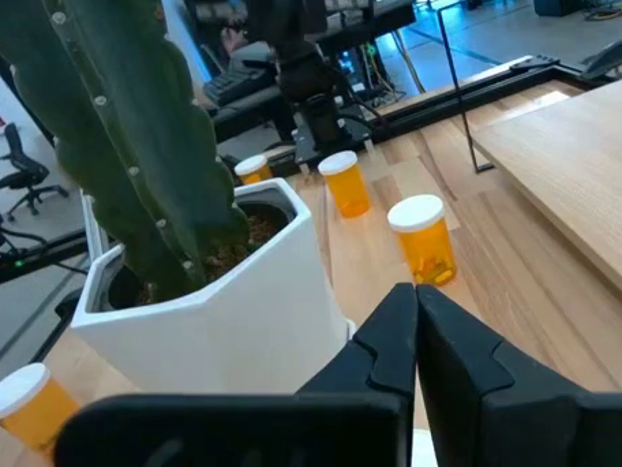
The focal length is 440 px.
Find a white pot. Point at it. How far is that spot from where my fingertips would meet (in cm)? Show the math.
Where the fingertips would meet: pixel (417, 299), depth ≈ 10.9 cm
White pot: pixel (240, 337), depth ≈ 21.6 cm
Forward = object depth − fingertip depth = 21.6 − 10.9 = 10.7 cm
Right of the fingertips ≈ -7.6 cm
Down from the fingertips ≈ 3.7 cm
Distance = √(forward² + right² + down²) = √(10.7² + (-7.6)² + 3.7²) = 13.6 cm
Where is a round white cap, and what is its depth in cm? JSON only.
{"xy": [19, 387], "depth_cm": 31.8}
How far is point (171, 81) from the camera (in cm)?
19.8
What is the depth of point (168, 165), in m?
0.210
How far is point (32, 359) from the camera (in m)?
0.486
